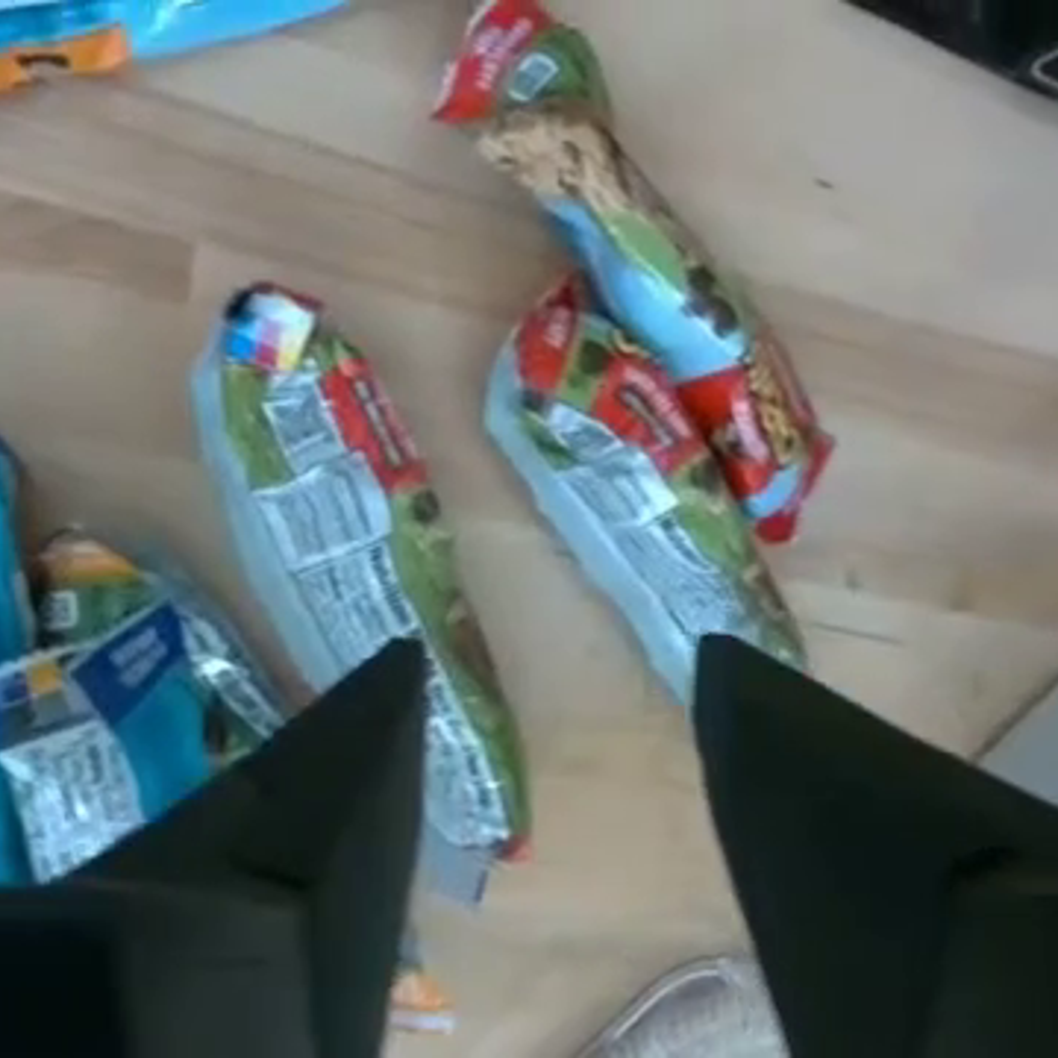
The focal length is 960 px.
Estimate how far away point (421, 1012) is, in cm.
20.5
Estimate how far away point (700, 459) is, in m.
0.207
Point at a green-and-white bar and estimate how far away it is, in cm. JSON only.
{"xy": [357, 506], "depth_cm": 19.2}
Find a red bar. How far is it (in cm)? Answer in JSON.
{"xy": [668, 445], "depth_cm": 20.5}
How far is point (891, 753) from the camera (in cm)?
7.6
